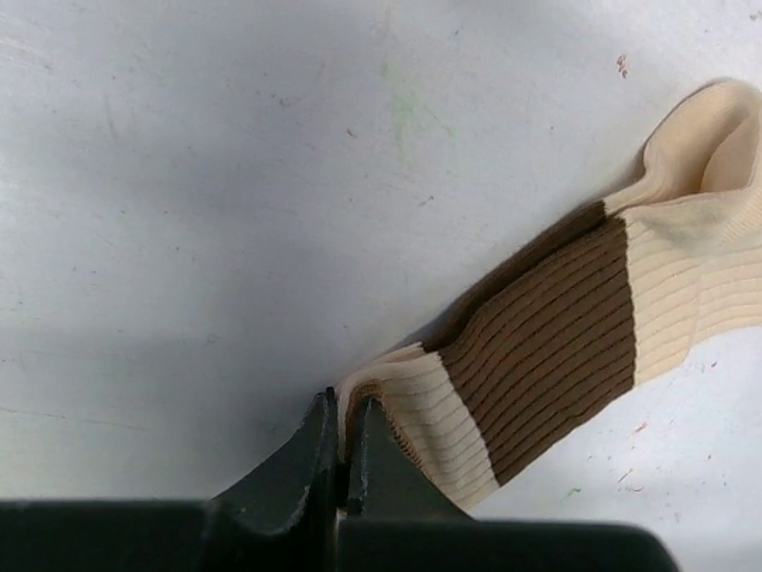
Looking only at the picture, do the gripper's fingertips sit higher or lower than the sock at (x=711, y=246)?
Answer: The gripper's fingertips are lower in the picture.
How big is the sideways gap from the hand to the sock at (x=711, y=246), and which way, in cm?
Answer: For the fingers to line up with the sock at (x=711, y=246), the hand should shift 11.2 centimetres to the right.
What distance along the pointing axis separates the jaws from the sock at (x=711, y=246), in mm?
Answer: The forward offset of the sock at (x=711, y=246) from the gripper's fingertips along the tool axis is 54 millimetres.
